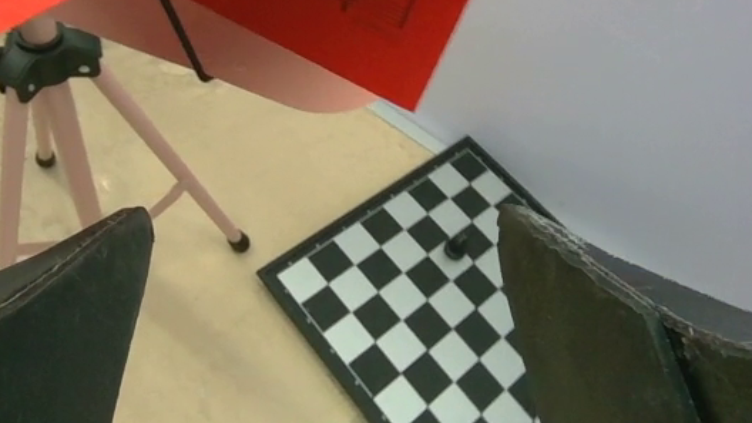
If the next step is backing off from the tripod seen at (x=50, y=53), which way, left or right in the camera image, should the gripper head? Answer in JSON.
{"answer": "right"}
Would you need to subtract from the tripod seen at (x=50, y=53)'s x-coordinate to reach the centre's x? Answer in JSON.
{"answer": "no"}
